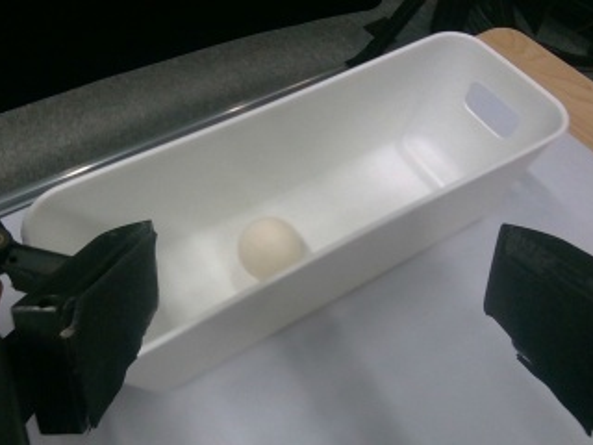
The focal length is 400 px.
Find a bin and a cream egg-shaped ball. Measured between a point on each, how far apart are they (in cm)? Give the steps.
Bin: at (334, 269), depth ≈ 20.2 cm
Cream egg-shaped ball: at (271, 247), depth ≈ 26.6 cm
Offset in the image plane ≈ 3.4 cm
Depth offset = 26.6 - 20.2 = 6.4 cm
Straight-line distance = √(offset in the image plane² + depth offset²) = √(3.4² + 6.4²) = 7.2 cm
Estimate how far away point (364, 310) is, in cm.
26.0
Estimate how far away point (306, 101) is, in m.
0.23
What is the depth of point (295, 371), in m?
0.24
